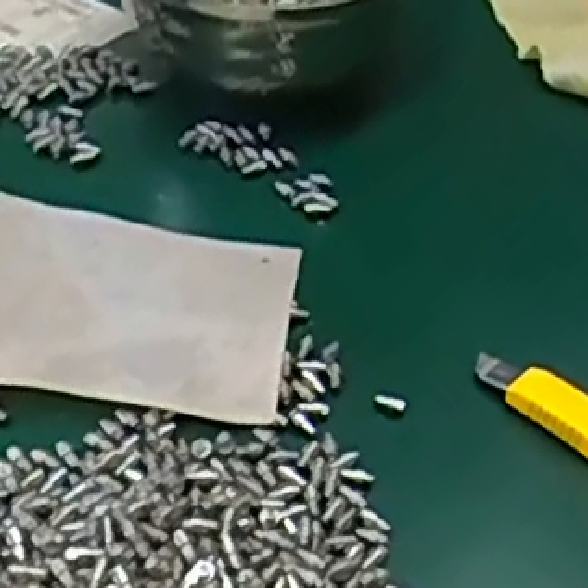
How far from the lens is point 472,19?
537 mm

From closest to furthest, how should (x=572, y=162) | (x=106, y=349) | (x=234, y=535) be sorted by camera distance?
1. (x=234, y=535)
2. (x=106, y=349)
3. (x=572, y=162)

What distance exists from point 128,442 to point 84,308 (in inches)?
2.25

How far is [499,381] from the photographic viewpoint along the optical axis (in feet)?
1.141

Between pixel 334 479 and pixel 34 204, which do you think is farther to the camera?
pixel 34 204

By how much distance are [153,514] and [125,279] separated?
0.106 meters

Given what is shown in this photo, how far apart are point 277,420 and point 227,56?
6.59 inches

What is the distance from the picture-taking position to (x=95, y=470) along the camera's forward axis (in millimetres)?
323

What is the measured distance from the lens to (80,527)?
0.968ft

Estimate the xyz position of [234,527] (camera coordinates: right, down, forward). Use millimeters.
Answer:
(-16, 65, 301)

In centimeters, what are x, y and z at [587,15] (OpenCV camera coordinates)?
(13.7, -13.0, 50.5)

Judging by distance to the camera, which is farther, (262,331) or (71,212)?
(71,212)

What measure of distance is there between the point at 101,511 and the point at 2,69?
9.40 inches

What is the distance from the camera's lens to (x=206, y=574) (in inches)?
11.30

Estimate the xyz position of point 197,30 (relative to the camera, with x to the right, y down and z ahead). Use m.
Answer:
(-0.036, -0.100, 0.421)

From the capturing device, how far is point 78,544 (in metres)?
0.290

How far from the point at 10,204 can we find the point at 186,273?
0.068 meters

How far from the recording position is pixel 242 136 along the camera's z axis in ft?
1.454

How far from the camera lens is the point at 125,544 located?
0.952 ft

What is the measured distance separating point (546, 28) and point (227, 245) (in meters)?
0.198

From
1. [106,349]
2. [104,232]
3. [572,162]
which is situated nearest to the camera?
[106,349]

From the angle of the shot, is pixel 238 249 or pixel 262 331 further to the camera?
pixel 238 249

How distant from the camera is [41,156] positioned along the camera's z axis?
0.432 m
